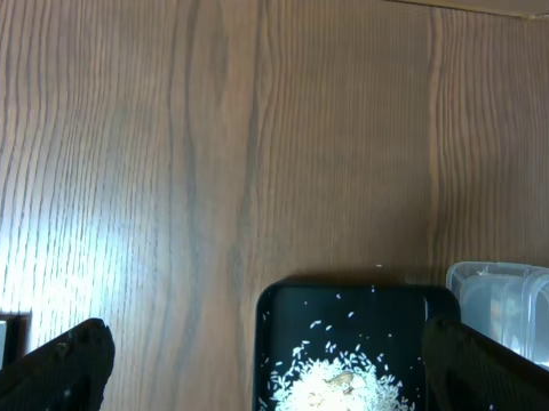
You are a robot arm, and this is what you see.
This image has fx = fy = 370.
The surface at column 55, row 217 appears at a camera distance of 0.340 m.
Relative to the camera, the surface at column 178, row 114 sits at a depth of 0.366 m.
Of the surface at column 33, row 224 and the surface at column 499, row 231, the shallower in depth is the surface at column 33, row 224.
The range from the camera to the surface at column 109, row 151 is 0.353 m.
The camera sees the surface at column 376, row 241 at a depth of 0.383 m.
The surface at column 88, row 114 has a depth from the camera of 0.354 m.
